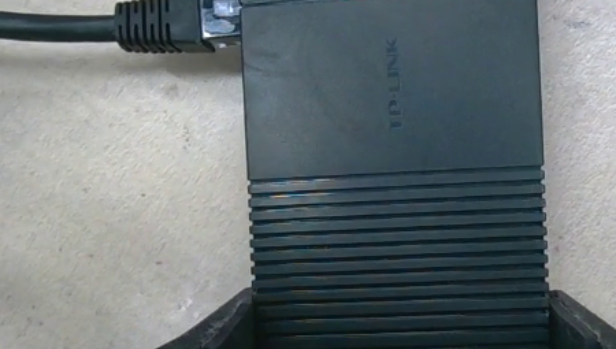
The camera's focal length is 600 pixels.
What's the depth to the black network switch at column 393, row 110?
0.134 m.
Calculate the distance from the black network switch at column 393, row 110 to the spot at column 464, row 149.
0.018 m.
Find the distance between the spot at column 394, row 115 and the camera.
0.134 m.
